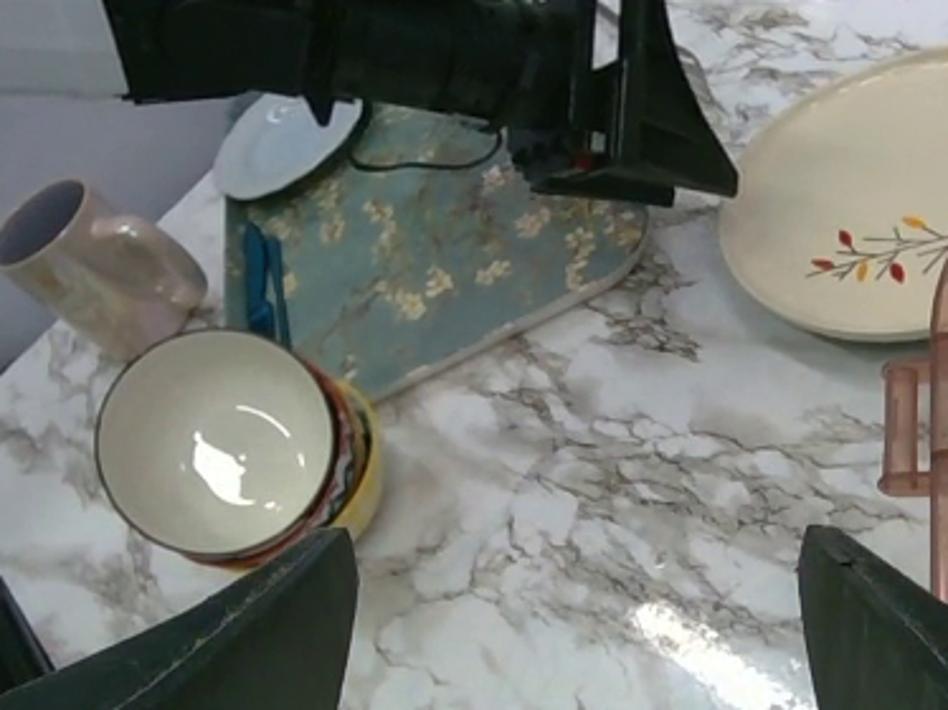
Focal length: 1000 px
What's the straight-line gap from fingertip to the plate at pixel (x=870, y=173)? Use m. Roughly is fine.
About 0.44 metres from the plate at pixel (x=870, y=173).

